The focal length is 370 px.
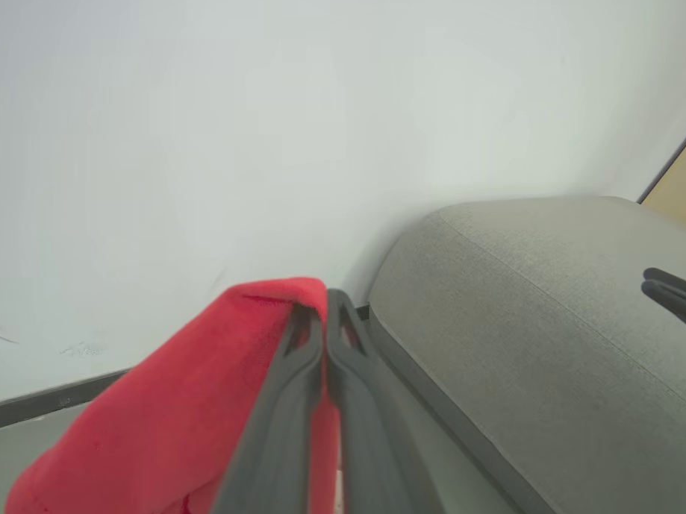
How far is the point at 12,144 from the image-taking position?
274 mm

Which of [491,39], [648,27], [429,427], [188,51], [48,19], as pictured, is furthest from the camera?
[648,27]

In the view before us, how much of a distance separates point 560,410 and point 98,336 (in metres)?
0.582

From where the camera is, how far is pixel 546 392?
0.460m

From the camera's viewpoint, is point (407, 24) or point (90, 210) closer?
point (90, 210)

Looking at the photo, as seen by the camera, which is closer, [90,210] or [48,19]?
[48,19]

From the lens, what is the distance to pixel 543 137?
779 millimetres

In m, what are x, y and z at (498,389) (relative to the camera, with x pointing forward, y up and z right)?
(0.503, -0.178, 0.208)

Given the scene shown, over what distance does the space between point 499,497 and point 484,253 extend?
0.385m

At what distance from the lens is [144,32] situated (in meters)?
0.279

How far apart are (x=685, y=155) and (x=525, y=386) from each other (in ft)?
5.286

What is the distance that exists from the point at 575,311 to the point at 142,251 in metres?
0.525

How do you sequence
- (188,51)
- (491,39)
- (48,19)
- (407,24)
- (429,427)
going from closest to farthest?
1. (48,19)
2. (188,51)
3. (407,24)
4. (491,39)
5. (429,427)

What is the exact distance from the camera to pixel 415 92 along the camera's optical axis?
0.491m

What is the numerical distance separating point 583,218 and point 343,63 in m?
0.536

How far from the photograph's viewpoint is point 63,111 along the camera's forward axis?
281 mm

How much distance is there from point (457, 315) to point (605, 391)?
191 mm

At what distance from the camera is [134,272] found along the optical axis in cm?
42.6

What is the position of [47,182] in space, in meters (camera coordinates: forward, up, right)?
(0.308, 0.066, -0.263)

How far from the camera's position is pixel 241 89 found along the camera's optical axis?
35.6 cm

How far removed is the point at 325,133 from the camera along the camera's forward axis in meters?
0.450

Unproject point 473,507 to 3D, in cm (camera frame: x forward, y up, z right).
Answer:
(55.4, -37.6, 19.5)

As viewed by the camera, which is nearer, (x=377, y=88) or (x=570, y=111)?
(x=377, y=88)
